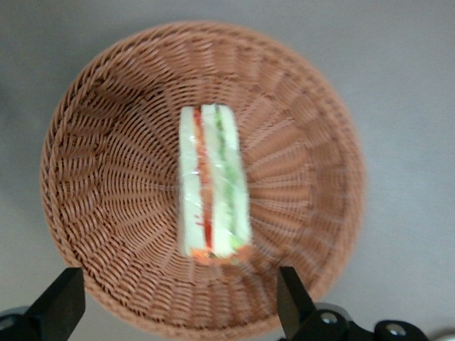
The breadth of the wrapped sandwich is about 51 mm.
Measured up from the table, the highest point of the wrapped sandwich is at 132 mm.
